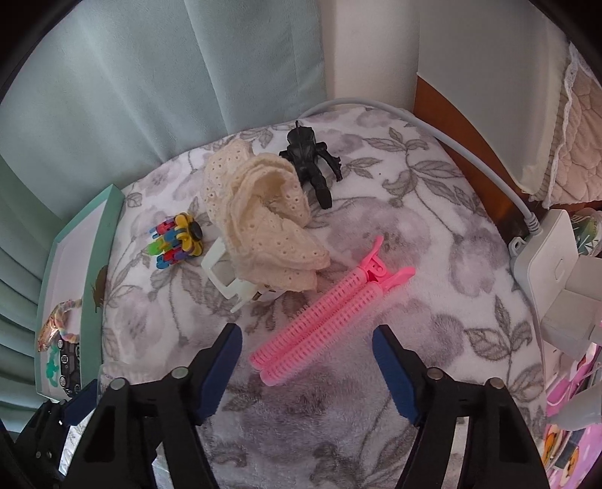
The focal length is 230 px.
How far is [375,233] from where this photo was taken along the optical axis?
162 millimetres

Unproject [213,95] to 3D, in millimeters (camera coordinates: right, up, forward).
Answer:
(-104, 192, 194)

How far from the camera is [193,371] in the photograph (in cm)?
7.3

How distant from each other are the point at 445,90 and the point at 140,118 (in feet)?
1.127

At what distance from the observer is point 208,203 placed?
15.1 centimetres

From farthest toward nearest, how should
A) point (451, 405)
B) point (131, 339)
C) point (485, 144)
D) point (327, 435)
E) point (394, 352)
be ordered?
point (131, 339) → point (485, 144) → point (327, 435) → point (394, 352) → point (451, 405)

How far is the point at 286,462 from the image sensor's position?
106 millimetres

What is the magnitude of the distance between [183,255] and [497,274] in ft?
0.808

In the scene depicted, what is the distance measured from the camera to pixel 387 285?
0.124m

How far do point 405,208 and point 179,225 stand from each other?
0.585 feet

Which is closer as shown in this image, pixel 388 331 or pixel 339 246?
pixel 388 331

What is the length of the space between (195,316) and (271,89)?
0.247 metres

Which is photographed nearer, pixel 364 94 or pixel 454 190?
pixel 454 190

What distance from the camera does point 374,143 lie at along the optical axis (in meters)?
0.205

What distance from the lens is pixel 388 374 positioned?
8.6 cm

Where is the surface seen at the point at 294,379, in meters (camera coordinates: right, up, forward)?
(-0.007, -0.070, 0.130)

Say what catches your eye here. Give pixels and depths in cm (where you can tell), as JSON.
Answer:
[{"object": "cream lace cloth", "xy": [263, 226]}, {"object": "colourful block toy", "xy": [177, 241], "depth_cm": 16.4}, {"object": "black figurine", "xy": [310, 158], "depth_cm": 18.6}, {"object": "pink hair clip", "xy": [331, 309], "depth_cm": 12.5}]

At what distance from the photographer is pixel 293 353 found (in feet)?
0.389
